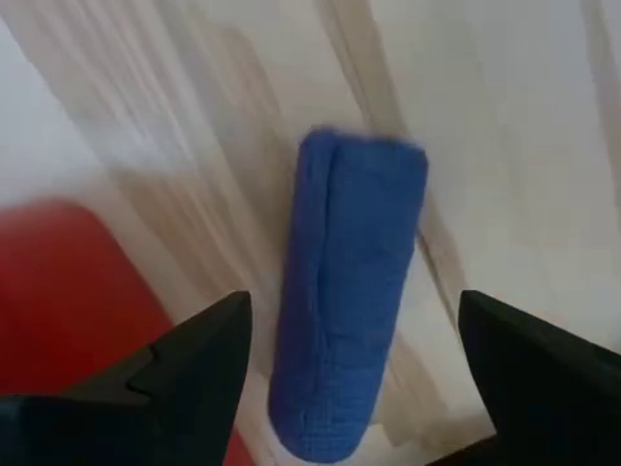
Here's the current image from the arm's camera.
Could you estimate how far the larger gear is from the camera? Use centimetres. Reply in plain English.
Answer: This photo doesn't show any larger gear.
